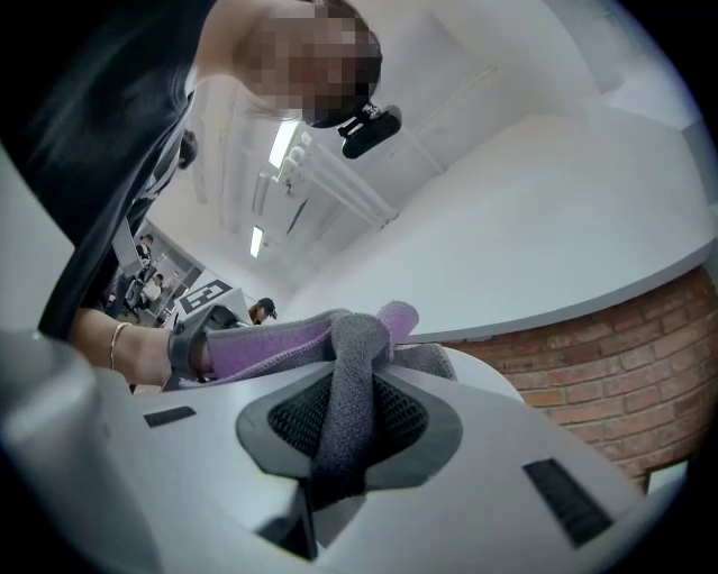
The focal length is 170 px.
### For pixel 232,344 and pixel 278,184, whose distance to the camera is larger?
pixel 278,184

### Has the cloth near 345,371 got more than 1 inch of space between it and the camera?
yes

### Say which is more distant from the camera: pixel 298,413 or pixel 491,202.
pixel 491,202

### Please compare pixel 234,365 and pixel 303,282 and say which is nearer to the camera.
pixel 234,365

